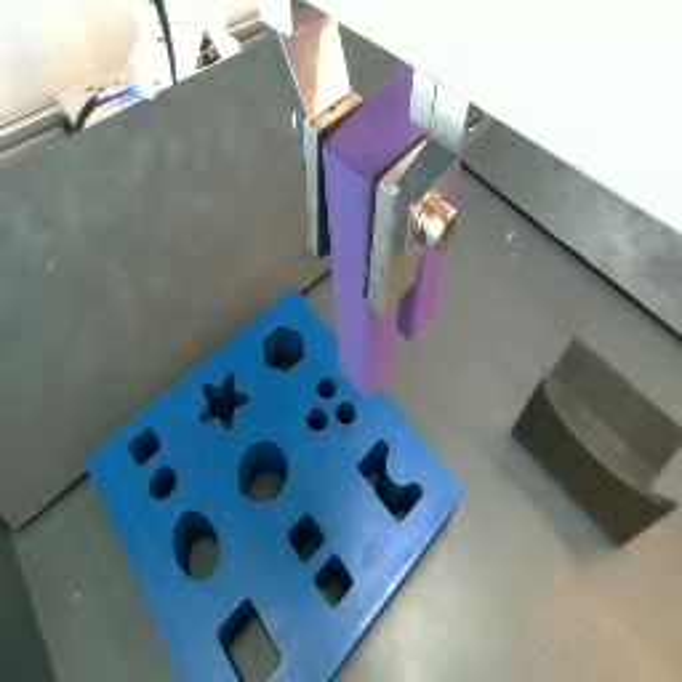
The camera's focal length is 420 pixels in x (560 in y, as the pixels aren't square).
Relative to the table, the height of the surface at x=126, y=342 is 5 centimetres.
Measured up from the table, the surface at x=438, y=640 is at 0 centimetres.
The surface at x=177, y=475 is 5 centimetres above the table.
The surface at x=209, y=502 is 5 centimetres above the table.
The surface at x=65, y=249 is 12 centimetres above the table.
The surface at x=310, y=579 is 5 centimetres above the table.
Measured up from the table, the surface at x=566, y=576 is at 0 centimetres.
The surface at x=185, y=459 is 5 centimetres above the table.
